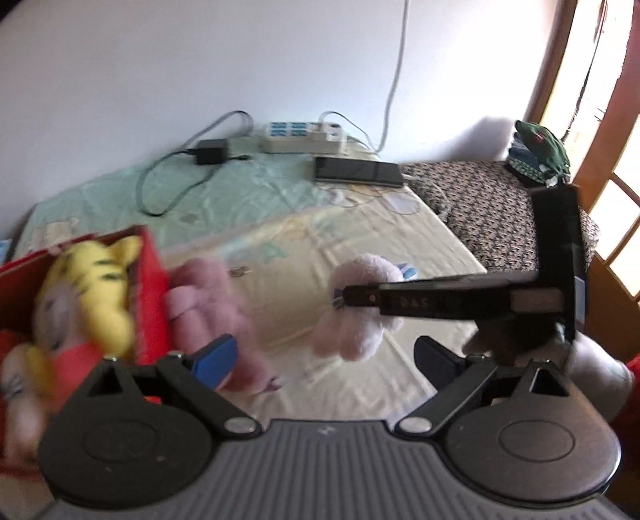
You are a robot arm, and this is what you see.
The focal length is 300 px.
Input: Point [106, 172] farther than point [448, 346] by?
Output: roughly 174mm
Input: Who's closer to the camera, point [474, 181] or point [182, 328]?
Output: point [182, 328]
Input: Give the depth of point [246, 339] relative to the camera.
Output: roughly 265mm
